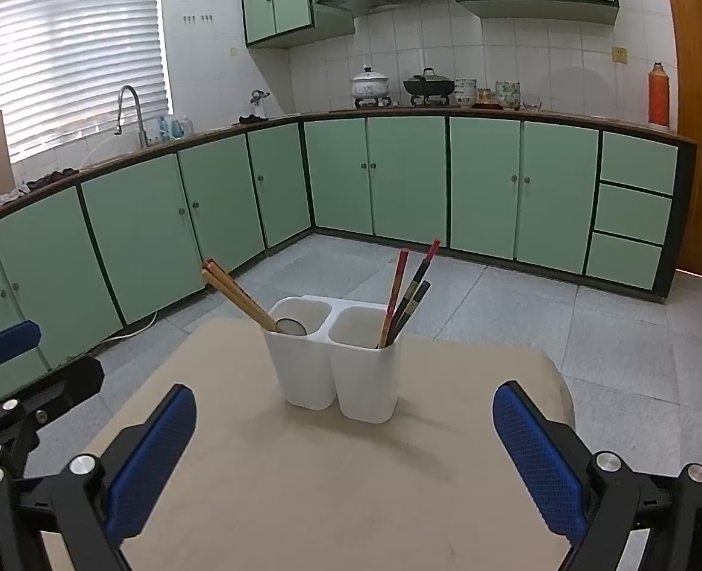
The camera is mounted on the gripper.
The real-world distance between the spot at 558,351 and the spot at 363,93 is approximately 1.69 meters.
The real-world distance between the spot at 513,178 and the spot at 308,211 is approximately 1.27 meters.
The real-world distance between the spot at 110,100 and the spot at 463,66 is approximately 2.02 meters.
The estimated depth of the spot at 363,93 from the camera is 1.94 meters.
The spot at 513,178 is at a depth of 1.51 meters.
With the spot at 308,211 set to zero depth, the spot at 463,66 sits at -0.46 meters.
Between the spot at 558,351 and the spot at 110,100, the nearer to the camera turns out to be the spot at 558,351.
